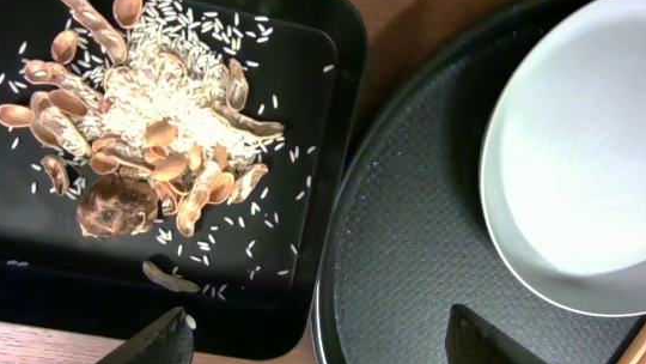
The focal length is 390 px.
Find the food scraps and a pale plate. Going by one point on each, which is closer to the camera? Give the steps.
Food scraps: at (144, 129), depth: about 20.5 cm
Pale plate: at (609, 153), depth: about 23.2 cm
Compare the depths: 20.5 < 23.2
Closer: food scraps
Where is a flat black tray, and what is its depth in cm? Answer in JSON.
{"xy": [11, 272], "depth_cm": 22.4}
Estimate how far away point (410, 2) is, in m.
0.211
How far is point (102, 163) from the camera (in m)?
0.209
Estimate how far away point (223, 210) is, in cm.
22.6
